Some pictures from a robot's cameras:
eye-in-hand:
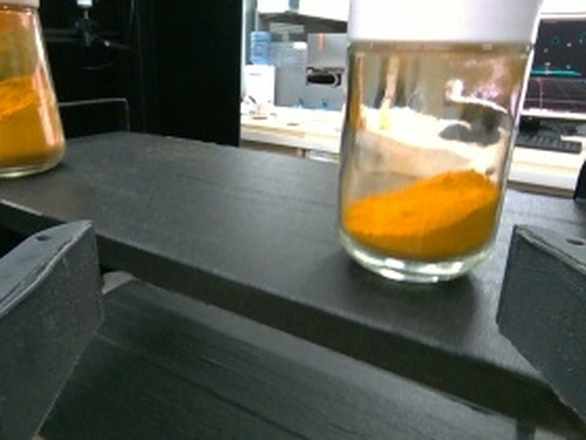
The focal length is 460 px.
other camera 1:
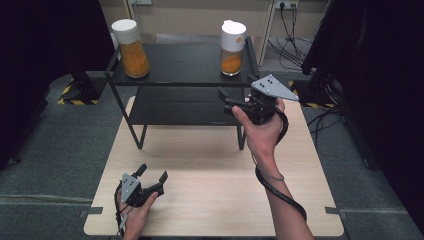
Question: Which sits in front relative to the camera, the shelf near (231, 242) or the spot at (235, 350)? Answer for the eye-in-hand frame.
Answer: shelf near (231, 242)

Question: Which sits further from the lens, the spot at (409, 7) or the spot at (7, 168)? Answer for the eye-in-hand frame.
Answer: spot at (7, 168)

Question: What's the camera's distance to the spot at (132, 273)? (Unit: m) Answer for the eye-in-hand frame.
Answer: 0.165

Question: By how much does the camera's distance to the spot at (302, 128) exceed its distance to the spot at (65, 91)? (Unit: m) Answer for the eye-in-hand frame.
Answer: 0.372

